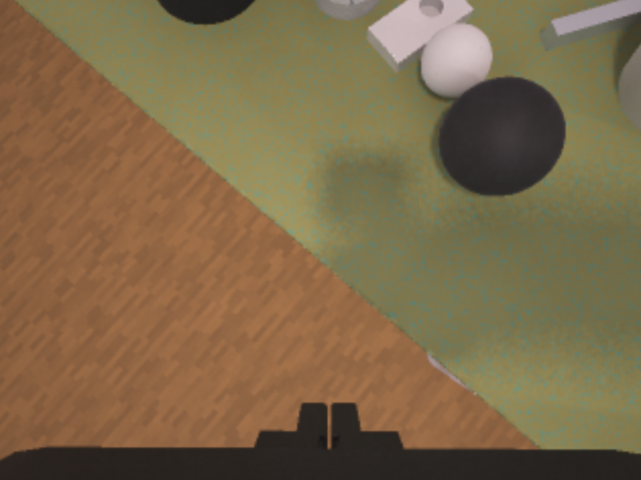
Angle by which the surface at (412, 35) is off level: 1°
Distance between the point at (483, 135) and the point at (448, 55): 0.06 metres
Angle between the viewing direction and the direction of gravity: 9°
